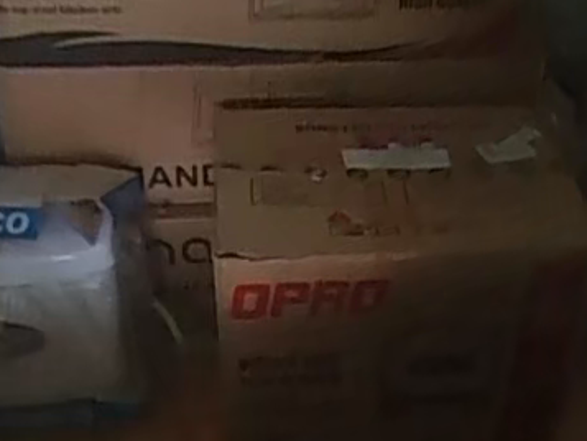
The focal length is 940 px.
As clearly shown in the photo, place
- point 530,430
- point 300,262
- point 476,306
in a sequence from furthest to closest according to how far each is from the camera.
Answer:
point 530,430
point 476,306
point 300,262

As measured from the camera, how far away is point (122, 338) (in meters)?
1.398

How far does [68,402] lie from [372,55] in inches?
27.74

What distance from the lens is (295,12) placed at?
1.460 metres

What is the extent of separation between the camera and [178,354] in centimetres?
146.2

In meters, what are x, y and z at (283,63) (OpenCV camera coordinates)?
(-0.015, -0.251, 1.518)

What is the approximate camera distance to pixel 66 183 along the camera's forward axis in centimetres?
144.9

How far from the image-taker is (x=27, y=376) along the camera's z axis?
1396 millimetres

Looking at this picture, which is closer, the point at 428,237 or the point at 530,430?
the point at 428,237

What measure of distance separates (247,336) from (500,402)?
1.365ft

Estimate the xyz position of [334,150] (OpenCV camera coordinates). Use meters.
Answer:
(0.059, -0.100, 1.352)

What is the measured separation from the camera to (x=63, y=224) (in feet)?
4.249

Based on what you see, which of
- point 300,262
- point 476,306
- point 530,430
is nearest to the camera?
point 300,262

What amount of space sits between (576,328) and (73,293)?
713 mm

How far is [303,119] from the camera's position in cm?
142.9

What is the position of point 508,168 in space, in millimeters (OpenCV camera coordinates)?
(298, -72, 1289)

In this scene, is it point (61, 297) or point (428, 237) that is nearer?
point (428, 237)

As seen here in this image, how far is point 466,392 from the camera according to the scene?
1.328 meters

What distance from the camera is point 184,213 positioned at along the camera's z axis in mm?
1546

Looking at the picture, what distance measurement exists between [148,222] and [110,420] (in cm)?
32.1

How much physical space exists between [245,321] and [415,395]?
29.3 cm

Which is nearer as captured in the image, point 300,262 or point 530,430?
point 300,262

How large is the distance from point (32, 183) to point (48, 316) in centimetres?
21.7
